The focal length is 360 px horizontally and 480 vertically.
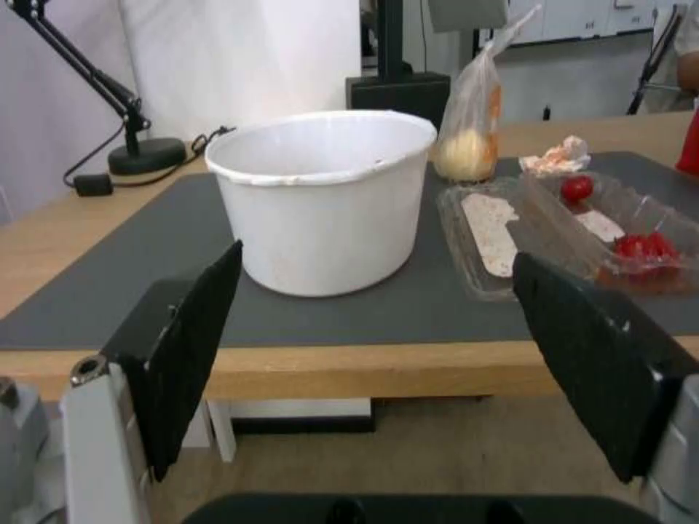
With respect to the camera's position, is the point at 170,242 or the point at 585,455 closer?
the point at 170,242

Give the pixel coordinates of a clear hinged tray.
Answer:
(570, 230)

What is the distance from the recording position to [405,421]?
127.4cm

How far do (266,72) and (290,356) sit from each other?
0.715 meters

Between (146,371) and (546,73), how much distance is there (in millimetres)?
3441

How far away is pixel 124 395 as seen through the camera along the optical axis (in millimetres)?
72

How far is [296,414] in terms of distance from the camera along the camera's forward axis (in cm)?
125.6

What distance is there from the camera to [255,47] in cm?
82.7

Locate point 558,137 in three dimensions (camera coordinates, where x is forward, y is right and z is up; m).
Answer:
(0.693, 0.415, 0.189)

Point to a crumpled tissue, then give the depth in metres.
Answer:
[556, 155], 0.510 metres

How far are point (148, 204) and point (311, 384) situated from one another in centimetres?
40.2

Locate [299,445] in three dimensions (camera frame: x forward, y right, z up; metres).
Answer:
(1.221, -0.170, -0.472)

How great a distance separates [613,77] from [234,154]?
3.483 m

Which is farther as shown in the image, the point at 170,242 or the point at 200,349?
the point at 170,242

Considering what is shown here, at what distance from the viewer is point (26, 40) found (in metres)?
0.806

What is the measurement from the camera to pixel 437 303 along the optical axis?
0.998 ft

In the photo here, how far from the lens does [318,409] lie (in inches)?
49.08

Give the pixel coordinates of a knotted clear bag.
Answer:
(469, 121)

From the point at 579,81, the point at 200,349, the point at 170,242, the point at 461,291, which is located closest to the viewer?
the point at 200,349

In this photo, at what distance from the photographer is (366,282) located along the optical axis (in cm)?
32.3
